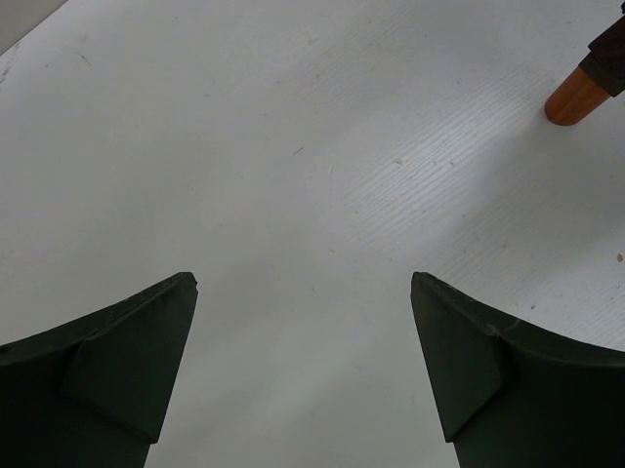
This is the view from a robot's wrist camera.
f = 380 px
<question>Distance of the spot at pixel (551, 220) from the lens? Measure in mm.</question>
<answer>282 millimeters</answer>
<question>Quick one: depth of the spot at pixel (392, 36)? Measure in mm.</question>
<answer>318 millimeters</answer>
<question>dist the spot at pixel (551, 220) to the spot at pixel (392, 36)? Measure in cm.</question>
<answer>19.5 centimeters</answer>
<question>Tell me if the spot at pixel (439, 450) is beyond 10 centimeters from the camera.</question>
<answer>yes</answer>
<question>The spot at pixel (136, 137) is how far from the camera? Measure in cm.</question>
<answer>33.9 centimeters</answer>
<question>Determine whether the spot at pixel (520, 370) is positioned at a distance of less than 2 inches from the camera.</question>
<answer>no</answer>
